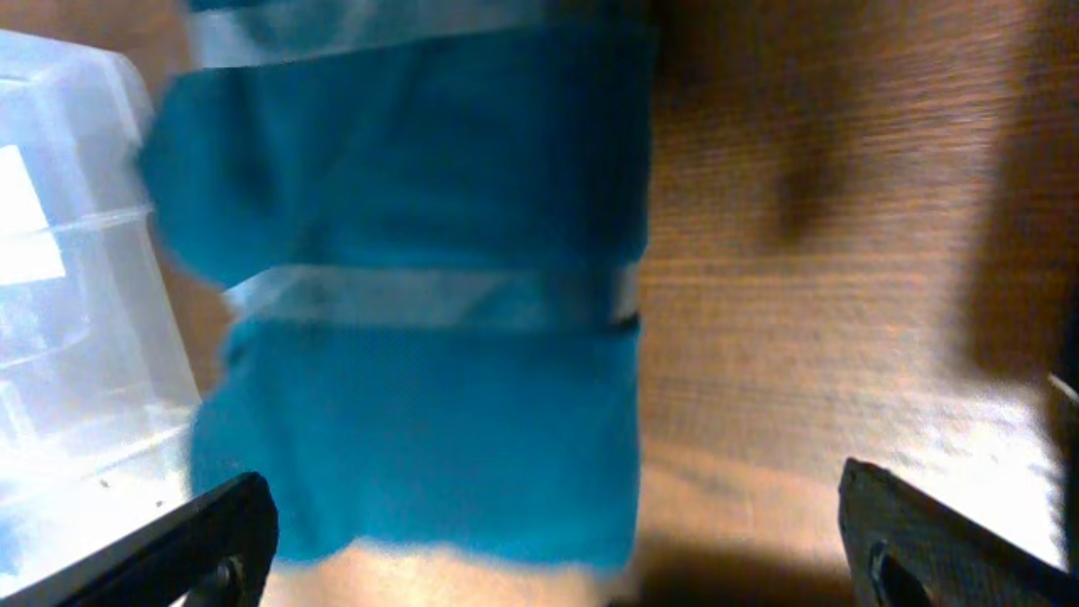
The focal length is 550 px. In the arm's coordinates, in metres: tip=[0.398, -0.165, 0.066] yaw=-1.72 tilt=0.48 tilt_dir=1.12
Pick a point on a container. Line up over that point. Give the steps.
Container: at (98, 395)
Going straight down, the gripper lands at: (602, 416)
Offset right in the picture ≈ -0.354 m
Offset up in the picture ≈ -0.098 m (measured in the arm's xy plane; from this camera angle, the point appears above the landing spot)
Picture right, in the arm's axes = (cos(yaw), sin(yaw)) = (cos(-1.72), sin(-1.72)) = (-0.149, -0.989)
Picture up, in the arm's axes = (-sin(yaw), cos(yaw)) = (0.989, -0.149)
Move = offset right × picture right + offset up × picture up = -0.354 × (-0.149, -0.989) + (-0.098) × (0.989, -0.149) = (-0.044, 0.365) m
Goal = tip + move = (0.398, -0.165) + (-0.044, 0.365) = (0.354, 0.200) m
Length of the move = √((-0.044)² + 0.365²) = 0.368 m
Lined up already (within 0.02 m)? 0.368 ≥ 0.02, so no
